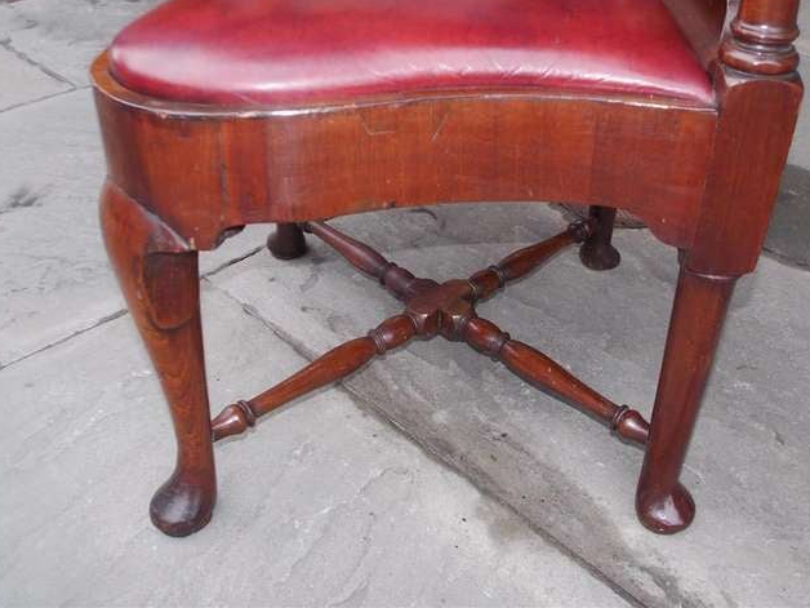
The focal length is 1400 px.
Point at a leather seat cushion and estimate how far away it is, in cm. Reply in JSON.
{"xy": [409, 26], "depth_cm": 110.0}
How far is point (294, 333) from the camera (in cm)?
161.6
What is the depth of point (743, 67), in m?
1.07
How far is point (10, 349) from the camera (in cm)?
157.9
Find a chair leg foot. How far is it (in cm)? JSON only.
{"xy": [168, 349], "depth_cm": 120.2}
